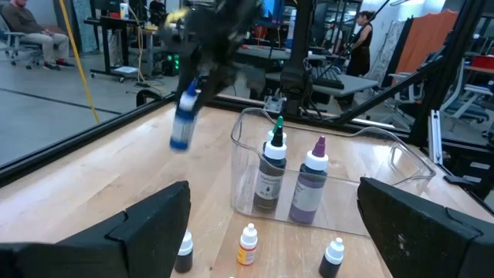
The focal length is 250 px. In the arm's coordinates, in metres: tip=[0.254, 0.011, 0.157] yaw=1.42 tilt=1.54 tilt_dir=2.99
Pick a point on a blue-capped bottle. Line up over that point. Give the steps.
Blue-capped bottle: at (184, 120)
Going straight down, the gripper lands: below the image
Offset right in the image ≈ -0.101 m
Offset up in the image ≈ 0.264 m
Image right, in the arm's axes = (cos(yaw), sin(yaw)) = (cos(1.42), sin(1.42)) = (0.150, 0.989)
Image up, in the arm's axes = (-sin(yaw), cos(yaw)) = (-0.989, 0.150)
Move = offset right × image right + offset up × image up = -0.101 × (0.150, 0.989) + 0.264 × (-0.989, 0.150) = (-0.276, -0.060) m
New position = tip + move = (0.254, 0.011) + (-0.276, -0.060) = (-0.022, -0.049) m
Length of the move = √((-0.276)² + (-0.060)²) = 0.282 m
Lined up already (within 0.02 m)? 0.282 ≥ 0.02, so no
